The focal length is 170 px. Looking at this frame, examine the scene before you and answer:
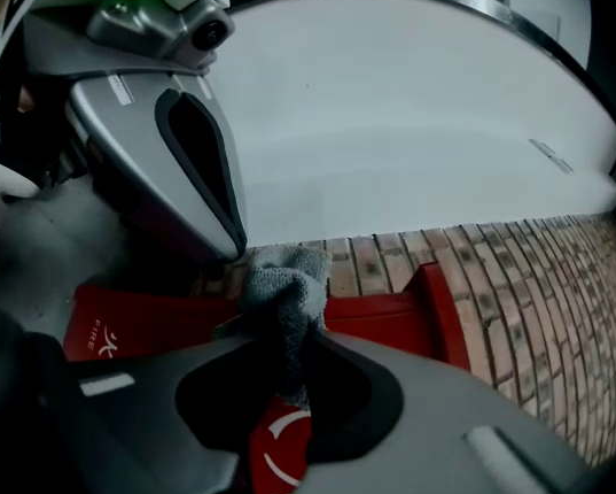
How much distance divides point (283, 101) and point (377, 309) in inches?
16.42

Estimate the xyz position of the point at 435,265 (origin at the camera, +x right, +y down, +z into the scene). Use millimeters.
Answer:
(97, 15, 118)

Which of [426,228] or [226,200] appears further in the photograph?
[426,228]

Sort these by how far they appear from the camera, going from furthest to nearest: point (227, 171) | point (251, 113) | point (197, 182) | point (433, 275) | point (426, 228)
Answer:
point (426, 228)
point (251, 113)
point (433, 275)
point (227, 171)
point (197, 182)

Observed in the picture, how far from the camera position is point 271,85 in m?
0.283

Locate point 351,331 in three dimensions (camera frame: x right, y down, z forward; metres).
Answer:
(0.031, 0.059, 0.114)

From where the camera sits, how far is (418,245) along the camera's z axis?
0.364m

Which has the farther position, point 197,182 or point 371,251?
point 371,251

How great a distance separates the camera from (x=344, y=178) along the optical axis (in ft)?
1.022

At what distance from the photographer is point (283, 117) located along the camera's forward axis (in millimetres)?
327

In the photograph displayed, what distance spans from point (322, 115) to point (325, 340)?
1.361ft

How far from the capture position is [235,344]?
76 millimetres

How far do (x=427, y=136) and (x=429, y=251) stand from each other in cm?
25.7

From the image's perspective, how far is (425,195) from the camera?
33.0cm

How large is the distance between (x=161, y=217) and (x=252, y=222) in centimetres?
33.4

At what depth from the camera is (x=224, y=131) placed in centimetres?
8.6

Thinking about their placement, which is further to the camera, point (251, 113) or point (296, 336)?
point (251, 113)

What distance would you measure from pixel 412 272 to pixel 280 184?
318 mm

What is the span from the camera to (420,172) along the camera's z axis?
302 mm

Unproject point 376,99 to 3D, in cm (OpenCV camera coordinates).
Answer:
(15.7, -32.1, 30.1)

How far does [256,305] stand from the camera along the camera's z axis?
10.9 centimetres

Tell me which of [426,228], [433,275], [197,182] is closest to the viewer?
[197,182]

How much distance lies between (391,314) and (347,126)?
0.389 m
